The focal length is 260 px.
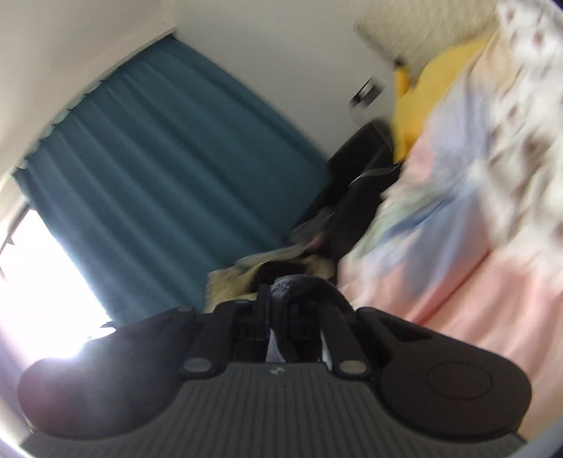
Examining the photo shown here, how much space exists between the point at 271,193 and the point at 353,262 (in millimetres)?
1189

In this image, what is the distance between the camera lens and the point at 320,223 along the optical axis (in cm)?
137.5

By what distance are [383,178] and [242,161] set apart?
91.6 centimetres

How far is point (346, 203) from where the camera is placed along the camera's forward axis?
95.1 centimetres

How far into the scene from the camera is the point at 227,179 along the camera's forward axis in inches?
60.72

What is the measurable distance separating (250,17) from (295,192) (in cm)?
112.6

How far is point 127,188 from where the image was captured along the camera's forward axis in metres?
1.36

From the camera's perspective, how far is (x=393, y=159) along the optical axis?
100.6 cm

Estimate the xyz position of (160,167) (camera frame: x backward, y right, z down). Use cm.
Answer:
(-143.1, -69.1, -35.3)

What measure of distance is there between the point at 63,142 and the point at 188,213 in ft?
3.44

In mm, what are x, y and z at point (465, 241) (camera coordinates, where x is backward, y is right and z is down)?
(-243, 217, 17)

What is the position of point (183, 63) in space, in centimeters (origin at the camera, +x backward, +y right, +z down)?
(-156.5, -67.4, -118.4)

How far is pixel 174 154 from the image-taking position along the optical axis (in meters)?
1.47

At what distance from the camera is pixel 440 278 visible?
248 mm

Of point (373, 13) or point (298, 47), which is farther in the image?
point (298, 47)

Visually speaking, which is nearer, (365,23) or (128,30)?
(365,23)

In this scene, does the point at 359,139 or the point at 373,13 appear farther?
the point at 359,139

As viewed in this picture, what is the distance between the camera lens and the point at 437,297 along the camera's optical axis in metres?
0.25

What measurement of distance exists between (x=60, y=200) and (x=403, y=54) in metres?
1.93

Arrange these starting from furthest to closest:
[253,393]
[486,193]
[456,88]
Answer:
1. [456,88]
2. [486,193]
3. [253,393]

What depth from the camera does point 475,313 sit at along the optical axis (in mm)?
193

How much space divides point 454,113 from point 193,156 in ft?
4.67

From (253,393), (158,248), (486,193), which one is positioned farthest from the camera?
(158,248)
